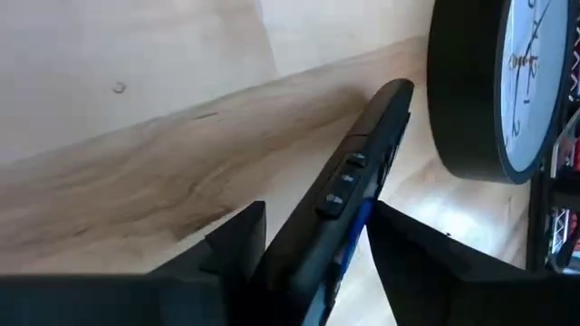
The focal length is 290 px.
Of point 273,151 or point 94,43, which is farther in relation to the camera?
point 273,151

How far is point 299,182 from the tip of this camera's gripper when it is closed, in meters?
0.035

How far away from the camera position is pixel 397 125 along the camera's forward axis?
0.392 feet

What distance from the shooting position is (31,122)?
0.250ft

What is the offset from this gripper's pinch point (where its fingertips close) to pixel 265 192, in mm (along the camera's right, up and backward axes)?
(-22, 7, -20)

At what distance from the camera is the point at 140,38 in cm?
9.0

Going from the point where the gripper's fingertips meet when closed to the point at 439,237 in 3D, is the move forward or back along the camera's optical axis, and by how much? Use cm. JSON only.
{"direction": "back", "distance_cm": 3.5}

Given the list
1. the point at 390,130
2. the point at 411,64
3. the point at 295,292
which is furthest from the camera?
the point at 411,64

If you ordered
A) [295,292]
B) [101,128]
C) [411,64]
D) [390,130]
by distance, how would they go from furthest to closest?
[411,64]
[390,130]
[101,128]
[295,292]

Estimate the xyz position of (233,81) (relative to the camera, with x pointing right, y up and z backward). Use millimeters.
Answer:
(-23, 32, -113)

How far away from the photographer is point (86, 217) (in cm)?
8.7

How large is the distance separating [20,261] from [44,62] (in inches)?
2.13

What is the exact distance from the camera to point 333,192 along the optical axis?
0.085 m

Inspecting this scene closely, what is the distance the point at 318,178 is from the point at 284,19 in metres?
0.074

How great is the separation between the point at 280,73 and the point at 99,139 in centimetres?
7.3

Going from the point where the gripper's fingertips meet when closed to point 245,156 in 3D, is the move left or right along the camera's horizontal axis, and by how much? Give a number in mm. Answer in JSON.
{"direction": "left", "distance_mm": 30}

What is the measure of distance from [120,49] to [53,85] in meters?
0.020

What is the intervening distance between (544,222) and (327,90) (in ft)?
1.606

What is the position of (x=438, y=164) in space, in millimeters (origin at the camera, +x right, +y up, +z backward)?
(118, 1, -237)

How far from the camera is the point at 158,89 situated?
0.313 feet

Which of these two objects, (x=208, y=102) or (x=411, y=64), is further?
(x=411, y=64)

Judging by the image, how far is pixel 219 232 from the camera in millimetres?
79

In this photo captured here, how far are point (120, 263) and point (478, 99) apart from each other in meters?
0.220

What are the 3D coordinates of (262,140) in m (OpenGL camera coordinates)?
(-0.013, 0.010, -0.125)

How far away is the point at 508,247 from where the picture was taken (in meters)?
0.410

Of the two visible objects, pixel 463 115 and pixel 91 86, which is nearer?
pixel 91 86

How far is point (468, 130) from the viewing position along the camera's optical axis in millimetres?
209
